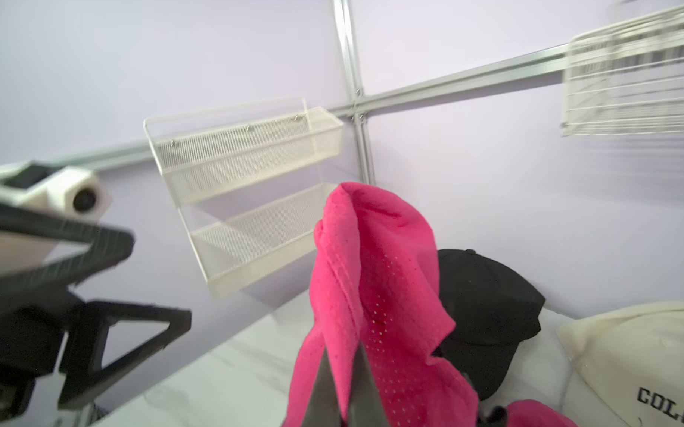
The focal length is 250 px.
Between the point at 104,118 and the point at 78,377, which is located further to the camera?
the point at 104,118

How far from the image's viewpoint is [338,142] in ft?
1.708

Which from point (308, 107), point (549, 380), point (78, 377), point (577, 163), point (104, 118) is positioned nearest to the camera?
point (78, 377)

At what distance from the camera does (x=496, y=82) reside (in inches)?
15.73

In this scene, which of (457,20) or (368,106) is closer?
(457,20)

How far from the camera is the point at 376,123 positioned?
672 mm

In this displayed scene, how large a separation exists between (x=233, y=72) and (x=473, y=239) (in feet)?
2.004

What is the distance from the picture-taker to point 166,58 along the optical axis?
0.446 m

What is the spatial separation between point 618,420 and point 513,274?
17.3 cm

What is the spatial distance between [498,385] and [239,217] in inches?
20.58

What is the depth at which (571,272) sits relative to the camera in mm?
433

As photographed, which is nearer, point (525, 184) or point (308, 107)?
point (525, 184)

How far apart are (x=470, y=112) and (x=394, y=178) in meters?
0.254

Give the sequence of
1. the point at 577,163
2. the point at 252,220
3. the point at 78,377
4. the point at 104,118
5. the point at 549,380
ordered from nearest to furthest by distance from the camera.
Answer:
the point at 78,377 < the point at 549,380 < the point at 577,163 < the point at 104,118 < the point at 252,220

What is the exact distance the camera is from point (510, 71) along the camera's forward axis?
38.3cm

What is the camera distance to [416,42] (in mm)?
504

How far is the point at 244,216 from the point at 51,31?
382mm

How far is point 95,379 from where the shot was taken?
168 millimetres

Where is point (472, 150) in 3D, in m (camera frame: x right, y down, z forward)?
(0.257, -0.117, 0.497)

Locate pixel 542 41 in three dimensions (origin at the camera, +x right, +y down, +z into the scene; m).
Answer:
(0.284, -0.227, 0.354)

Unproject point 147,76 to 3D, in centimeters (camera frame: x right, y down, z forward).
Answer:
(-34.1, -22.4, 43.5)

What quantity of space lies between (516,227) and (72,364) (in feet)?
1.983

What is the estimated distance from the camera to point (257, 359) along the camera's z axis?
0.487m
